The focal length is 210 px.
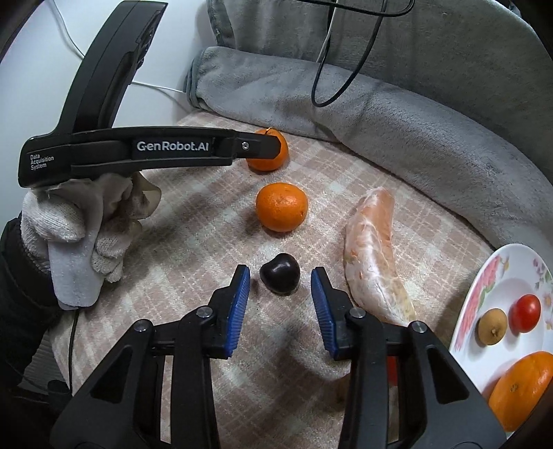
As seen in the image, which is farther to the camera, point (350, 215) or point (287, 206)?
point (350, 215)

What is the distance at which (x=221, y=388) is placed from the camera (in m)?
0.098

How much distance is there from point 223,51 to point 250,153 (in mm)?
231

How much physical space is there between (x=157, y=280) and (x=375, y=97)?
23.2 cm

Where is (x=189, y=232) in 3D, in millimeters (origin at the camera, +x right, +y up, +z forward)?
(-73, -12, 167)

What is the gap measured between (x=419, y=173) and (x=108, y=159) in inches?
8.20

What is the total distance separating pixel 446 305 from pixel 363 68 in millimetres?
224

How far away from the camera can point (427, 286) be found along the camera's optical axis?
0.117 m

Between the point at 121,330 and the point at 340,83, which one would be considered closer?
the point at 121,330

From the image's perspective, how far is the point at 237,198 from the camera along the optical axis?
0.594 feet

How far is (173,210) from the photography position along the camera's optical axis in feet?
0.595

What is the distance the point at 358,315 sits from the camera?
7.4 cm

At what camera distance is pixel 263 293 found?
0.439 feet

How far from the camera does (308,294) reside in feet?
0.427

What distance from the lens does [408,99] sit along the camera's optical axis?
133 millimetres

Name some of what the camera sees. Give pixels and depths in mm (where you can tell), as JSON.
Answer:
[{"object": "floral plate", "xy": [484, 294]}, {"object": "cherry tomato", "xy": [526, 313]}, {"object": "dark cherry", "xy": [280, 273], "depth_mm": 122}, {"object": "peeled citrus segment", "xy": [372, 256], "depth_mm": 111}, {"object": "small brown fruit", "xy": [493, 326]}]

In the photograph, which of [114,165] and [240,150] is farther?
[240,150]

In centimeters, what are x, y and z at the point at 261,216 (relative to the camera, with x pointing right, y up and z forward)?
(-1.1, 0.2, 14.6)
